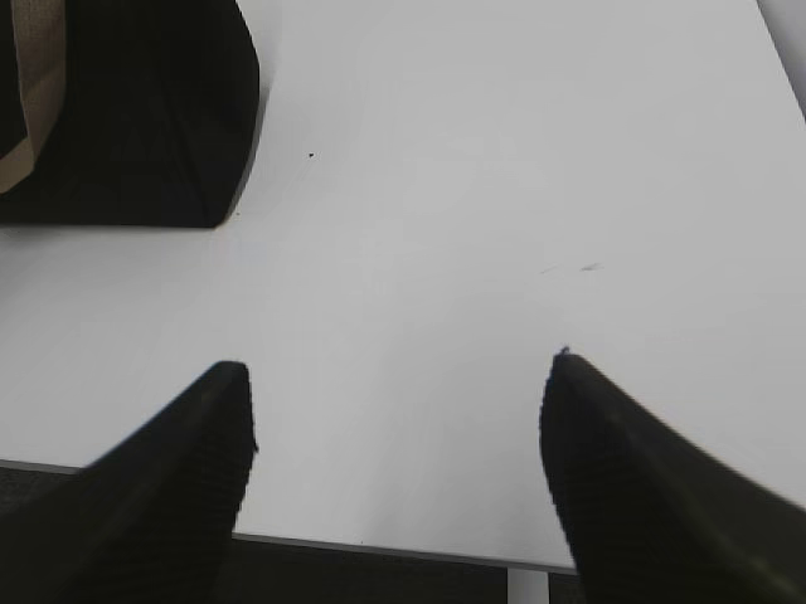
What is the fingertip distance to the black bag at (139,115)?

Something like 31.2 centimeters.

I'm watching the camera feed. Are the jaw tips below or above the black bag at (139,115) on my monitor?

The jaw tips appear below the black bag at (139,115) in the 2D image.

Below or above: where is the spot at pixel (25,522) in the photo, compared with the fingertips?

The spot at pixel (25,522) appears below the fingertips in the photo.

